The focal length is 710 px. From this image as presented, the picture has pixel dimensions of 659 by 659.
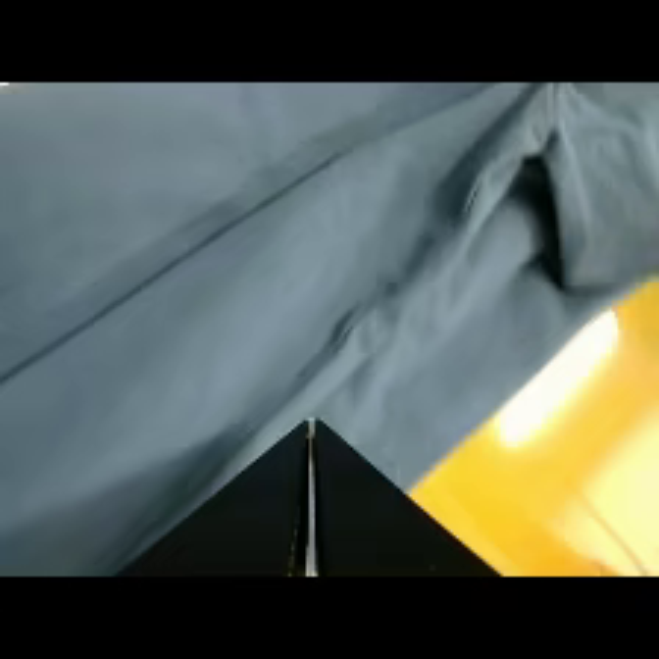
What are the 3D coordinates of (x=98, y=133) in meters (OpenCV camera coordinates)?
(-0.061, -0.061, 0.207)

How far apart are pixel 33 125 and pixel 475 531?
0.261 m

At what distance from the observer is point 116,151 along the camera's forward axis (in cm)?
21.0

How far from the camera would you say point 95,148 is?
207mm

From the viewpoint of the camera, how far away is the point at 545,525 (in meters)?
0.373

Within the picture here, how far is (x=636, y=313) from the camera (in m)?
0.410

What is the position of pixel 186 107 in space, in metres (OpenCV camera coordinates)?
(-0.038, -0.074, 0.223)

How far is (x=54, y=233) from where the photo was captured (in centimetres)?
20.1

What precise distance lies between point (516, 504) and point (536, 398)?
0.055m

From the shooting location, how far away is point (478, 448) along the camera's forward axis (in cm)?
33.4

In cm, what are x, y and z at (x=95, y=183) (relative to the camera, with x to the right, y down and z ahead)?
(-6.2, -4.6, 20.7)

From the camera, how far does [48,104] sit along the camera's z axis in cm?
19.9

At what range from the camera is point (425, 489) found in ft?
1.036

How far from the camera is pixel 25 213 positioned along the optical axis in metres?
0.196
